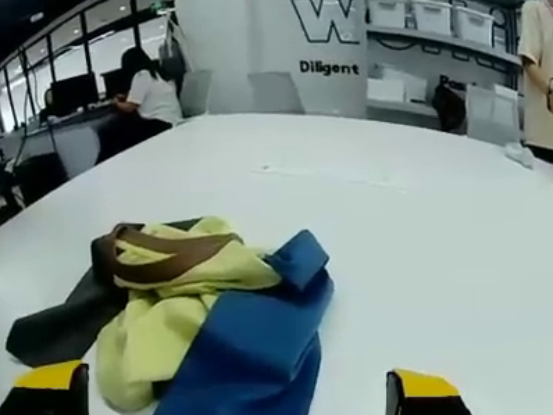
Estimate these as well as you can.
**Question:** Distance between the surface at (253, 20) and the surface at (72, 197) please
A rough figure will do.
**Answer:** 238 centimeters

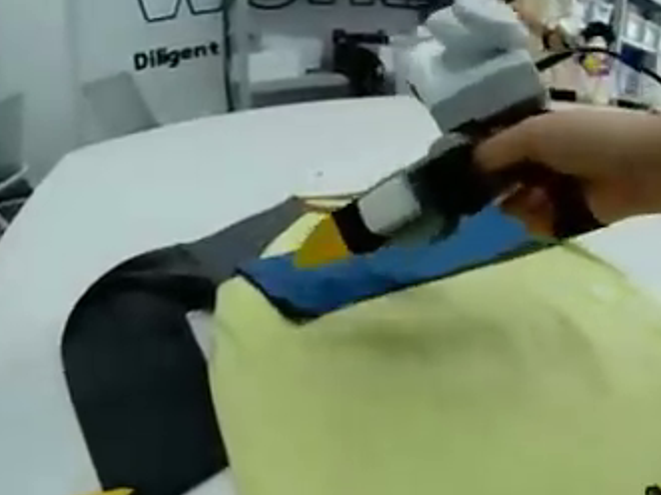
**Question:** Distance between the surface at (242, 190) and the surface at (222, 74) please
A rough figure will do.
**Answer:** 224 centimeters

